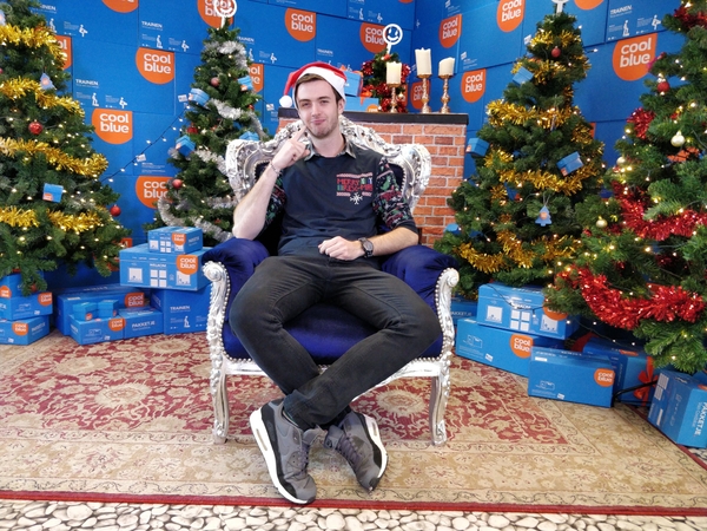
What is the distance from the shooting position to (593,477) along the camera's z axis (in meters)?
1.94

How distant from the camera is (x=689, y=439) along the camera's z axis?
2.19 m

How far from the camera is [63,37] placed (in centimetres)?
415

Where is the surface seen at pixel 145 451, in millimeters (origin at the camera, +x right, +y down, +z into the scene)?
(-771, 688, 2004)

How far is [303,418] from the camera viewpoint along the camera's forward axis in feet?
5.68

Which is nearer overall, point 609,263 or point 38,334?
point 609,263

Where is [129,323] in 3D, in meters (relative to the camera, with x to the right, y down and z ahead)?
(-1.40, 0.36, 3.38)

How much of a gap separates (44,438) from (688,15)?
3.17 meters

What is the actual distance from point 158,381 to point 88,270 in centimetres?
211

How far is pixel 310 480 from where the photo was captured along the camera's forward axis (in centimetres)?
175

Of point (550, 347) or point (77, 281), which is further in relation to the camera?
point (77, 281)

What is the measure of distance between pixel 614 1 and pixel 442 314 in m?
2.92

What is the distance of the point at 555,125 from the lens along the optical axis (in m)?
3.16

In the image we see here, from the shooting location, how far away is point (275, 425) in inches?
69.7

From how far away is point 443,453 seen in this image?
2064 millimetres

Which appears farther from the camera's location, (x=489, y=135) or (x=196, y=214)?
(x=196, y=214)

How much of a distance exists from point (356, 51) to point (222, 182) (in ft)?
7.54

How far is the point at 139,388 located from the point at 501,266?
213 centimetres

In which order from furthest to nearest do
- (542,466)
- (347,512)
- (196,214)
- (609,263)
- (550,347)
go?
1. (196,214)
2. (550,347)
3. (609,263)
4. (542,466)
5. (347,512)

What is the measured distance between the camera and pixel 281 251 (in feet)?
7.39

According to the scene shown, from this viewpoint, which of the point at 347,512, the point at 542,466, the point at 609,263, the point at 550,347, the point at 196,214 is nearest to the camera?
the point at 347,512

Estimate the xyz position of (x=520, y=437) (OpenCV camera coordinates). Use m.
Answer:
(0.69, 0.71, 2.23)

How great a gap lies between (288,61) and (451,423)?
3.90 metres
